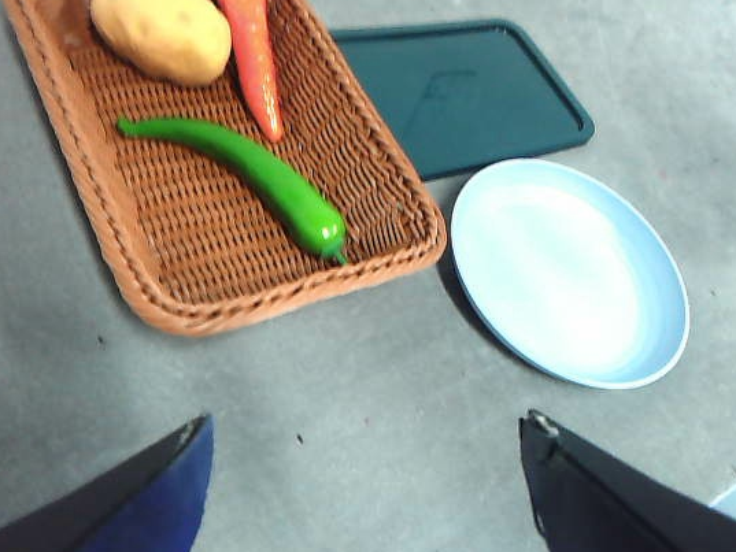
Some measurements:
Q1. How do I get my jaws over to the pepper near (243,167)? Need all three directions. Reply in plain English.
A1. Relative to the gripper's fingertips, the pepper near (243,167) is positioned 8 centimetres left, 2 centimetres up and 29 centimetres forward.

